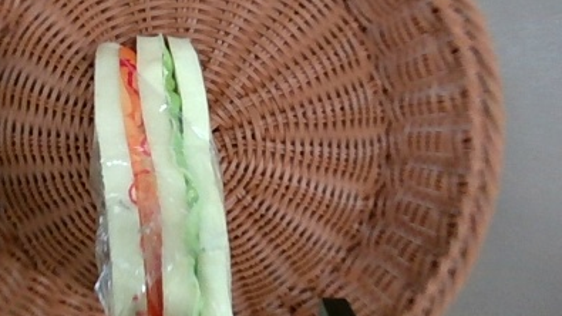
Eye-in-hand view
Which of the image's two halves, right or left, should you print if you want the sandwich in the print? Left
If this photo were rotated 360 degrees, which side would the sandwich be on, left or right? Left
